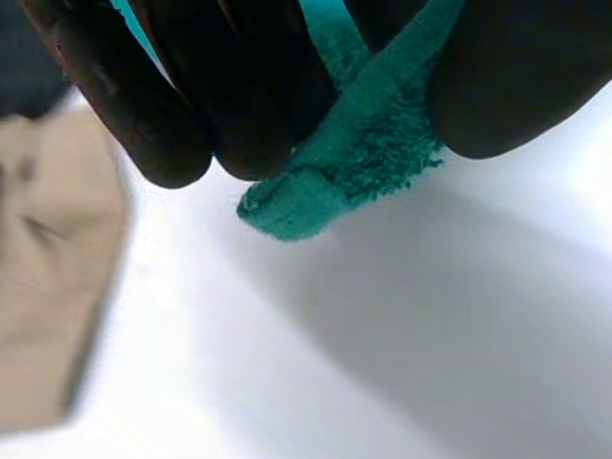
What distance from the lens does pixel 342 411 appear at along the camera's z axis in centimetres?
21.7

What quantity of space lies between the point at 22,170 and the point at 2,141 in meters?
0.032

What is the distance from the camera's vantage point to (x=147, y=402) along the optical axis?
0.246 meters

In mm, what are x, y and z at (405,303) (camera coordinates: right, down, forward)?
(35, 26, 221)

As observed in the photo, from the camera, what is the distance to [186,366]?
0.809 ft

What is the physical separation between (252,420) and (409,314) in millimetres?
69

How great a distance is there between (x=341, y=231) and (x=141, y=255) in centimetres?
9.4

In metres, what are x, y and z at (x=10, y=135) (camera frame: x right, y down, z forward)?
(-0.160, -0.051, 0.332)

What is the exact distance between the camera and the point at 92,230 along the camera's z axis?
0.963 feet

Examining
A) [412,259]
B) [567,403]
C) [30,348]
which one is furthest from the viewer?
[30,348]

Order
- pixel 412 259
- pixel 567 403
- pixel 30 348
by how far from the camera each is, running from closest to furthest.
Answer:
pixel 567 403, pixel 412 259, pixel 30 348

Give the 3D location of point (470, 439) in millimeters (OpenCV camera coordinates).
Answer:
(52, 66, 198)

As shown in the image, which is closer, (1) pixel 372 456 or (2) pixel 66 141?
(1) pixel 372 456

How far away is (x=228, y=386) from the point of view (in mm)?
236

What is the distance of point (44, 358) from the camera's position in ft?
0.862

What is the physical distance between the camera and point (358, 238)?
23.8 cm

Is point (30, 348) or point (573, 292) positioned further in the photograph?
point (30, 348)

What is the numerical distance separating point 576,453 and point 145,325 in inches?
6.60

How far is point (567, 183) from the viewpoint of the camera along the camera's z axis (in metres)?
0.211

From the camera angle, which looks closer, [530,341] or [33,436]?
[530,341]

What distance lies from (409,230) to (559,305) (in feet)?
0.192

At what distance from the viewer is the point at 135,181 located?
0.293 m
